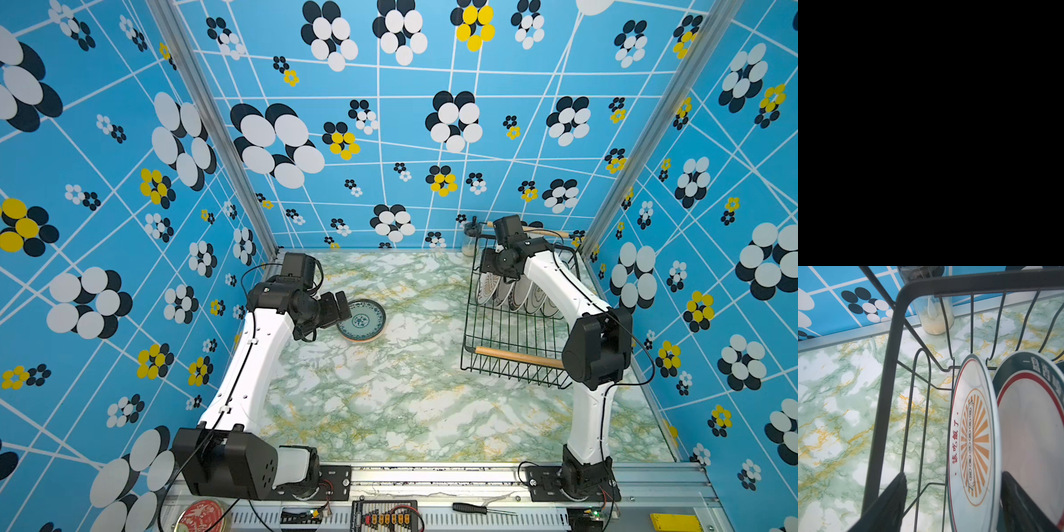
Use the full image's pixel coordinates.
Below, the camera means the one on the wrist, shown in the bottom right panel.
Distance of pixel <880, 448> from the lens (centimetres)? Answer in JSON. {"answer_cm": 11.3}
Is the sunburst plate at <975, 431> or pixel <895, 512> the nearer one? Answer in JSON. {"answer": "pixel <895, 512>"}
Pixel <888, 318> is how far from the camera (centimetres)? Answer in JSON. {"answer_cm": 32.6}
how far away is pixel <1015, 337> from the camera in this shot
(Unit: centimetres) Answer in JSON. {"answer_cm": 24.5}
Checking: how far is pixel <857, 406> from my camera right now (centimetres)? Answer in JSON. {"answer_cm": 30.1}
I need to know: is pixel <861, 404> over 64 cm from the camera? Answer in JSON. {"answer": false}
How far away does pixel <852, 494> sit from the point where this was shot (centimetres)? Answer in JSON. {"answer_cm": 27.8}
